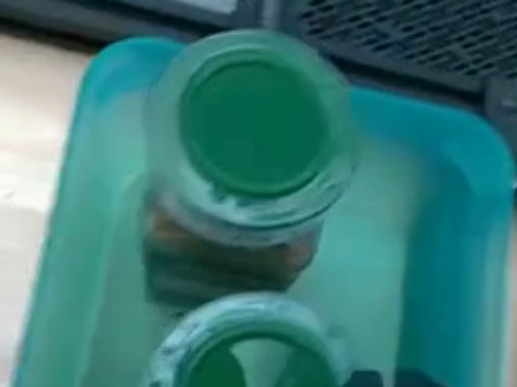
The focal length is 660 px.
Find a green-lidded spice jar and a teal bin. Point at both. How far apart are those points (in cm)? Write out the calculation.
Green-lidded spice jar: at (248, 118), depth ≈ 13.6 cm
Teal bin: at (402, 284), depth ≈ 25.4 cm
Difference across the image ≈ 5.8 cm
Depth difference = 25.4 - 13.6 = 11.8 cm
Straight-line distance = sqrt(difference across the image^2 + depth difference^2) = sqrt(5.8^2 + 11.8^2) = 13.1 cm
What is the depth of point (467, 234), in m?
0.22
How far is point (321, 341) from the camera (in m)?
0.13
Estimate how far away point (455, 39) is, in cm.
64.1
